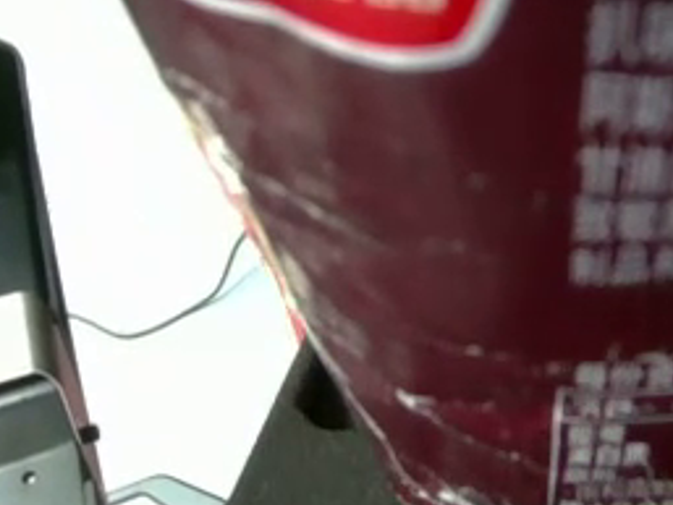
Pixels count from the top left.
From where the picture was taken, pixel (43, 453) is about 46.4 centimetres away.
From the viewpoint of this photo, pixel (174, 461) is 116.7 centimetres away.
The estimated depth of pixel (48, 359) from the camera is 46.3 centimetres.
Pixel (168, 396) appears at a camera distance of 122.8 centimetres.
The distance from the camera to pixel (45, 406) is 45.8 centimetres.
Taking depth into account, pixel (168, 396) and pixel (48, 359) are 78.1 centimetres apart.
